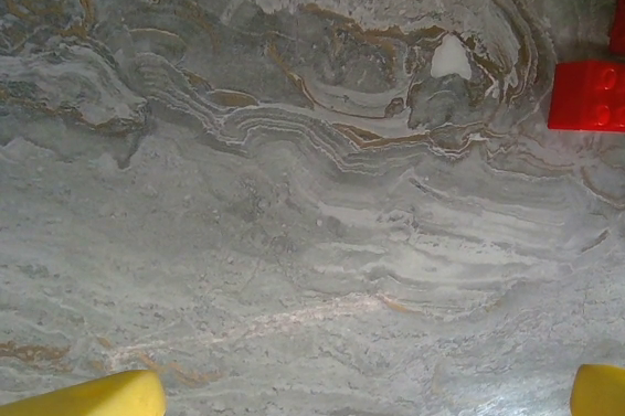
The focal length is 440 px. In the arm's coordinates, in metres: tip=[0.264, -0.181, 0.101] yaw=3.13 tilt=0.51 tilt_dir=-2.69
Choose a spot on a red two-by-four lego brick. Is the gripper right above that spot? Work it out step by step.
Red two-by-four lego brick: at (597, 95)
Going straight down, the gripper lands at: (264, 272)
Error right in the image ≈ 0.153 m
Error up in the image ≈ 0.070 m
Image right, in the arm's axes = (cos(yaw), sin(yaw)) = (cos(3.13), sin(3.13)) = (-1.000, 0.012)
Image up, in the arm's axes = (-sin(yaw), cos(yaw)) = (-0.012, -1.000)
Move = error right × image right + error up × image up = 0.153 × (-1.000, 0.012) + 0.070 × (-0.012, -1.000) = (-0.154, -0.068) m
Goal = tip + move = (0.264, -0.181) + (-0.154, -0.068) = (0.110, -0.249) m
Distance to move = √((-0.154)² + (-0.068)²) = 0.168 m
Lined up (within 0.02 m)? 0.168 ≥ 0.02, so no
